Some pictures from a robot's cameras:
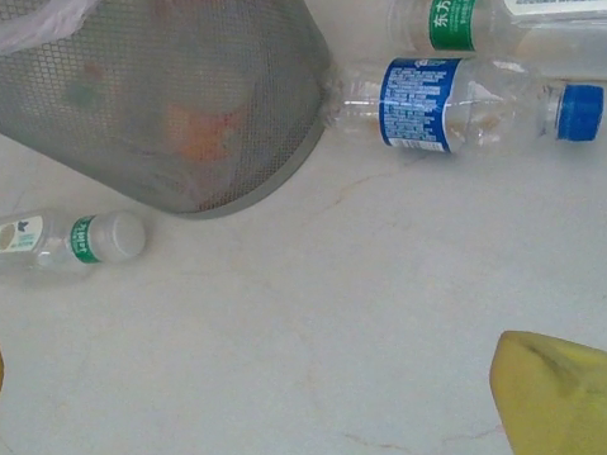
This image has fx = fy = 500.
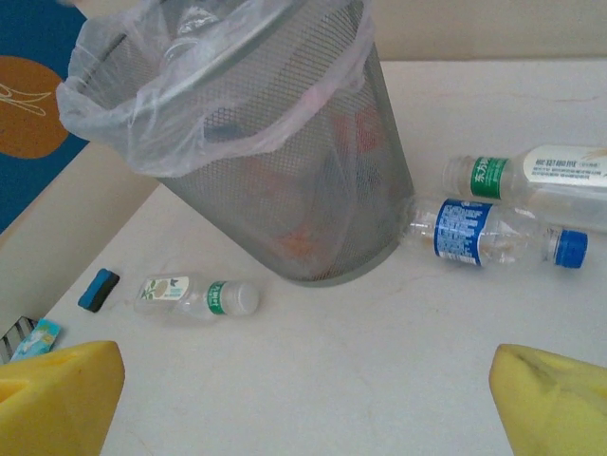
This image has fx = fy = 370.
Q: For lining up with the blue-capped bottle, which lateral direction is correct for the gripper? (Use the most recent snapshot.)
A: right
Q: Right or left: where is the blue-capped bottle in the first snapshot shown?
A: right
